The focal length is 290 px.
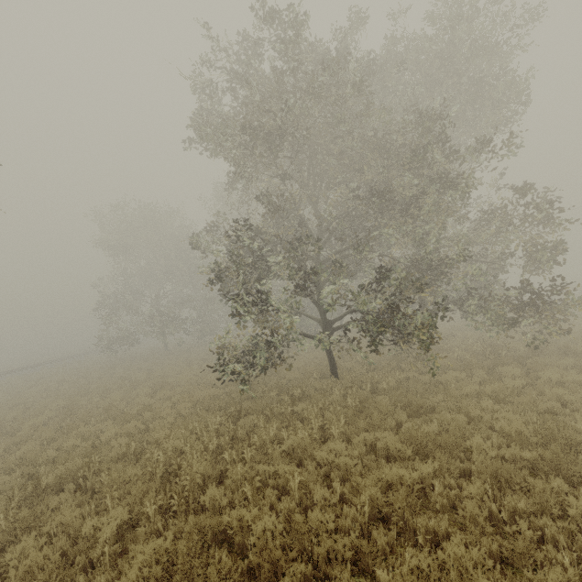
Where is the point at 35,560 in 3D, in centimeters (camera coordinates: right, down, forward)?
(-399, 420, 456)

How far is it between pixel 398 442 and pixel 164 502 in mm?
5197

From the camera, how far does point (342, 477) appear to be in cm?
634

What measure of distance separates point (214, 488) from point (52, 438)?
8.91 m

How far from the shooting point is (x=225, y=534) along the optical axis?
5274 mm

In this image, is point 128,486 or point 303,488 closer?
point 303,488

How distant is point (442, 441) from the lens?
655 cm

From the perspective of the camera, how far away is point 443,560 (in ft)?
12.3

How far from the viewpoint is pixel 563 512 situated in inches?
189

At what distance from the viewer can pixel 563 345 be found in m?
12.8

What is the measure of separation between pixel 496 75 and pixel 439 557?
1734cm

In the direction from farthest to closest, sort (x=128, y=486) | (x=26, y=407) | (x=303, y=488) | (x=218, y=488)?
(x=26, y=407), (x=128, y=486), (x=218, y=488), (x=303, y=488)

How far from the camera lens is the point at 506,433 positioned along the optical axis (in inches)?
282

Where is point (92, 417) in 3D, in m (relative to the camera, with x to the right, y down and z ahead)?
(-8.48, 5.40, 12.47)

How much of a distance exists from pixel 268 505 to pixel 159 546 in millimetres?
1956

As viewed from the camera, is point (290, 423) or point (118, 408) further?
point (118, 408)

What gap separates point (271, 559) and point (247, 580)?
27.8 inches

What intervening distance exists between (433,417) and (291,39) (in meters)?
12.0

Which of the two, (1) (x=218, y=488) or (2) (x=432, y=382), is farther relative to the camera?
(2) (x=432, y=382)

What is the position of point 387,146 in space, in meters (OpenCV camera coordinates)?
(3.85, -5.80, 11.77)

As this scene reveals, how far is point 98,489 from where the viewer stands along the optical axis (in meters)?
6.62

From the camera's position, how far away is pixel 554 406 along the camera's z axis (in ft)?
26.8

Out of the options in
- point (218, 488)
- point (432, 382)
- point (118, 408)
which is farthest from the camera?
point (118, 408)
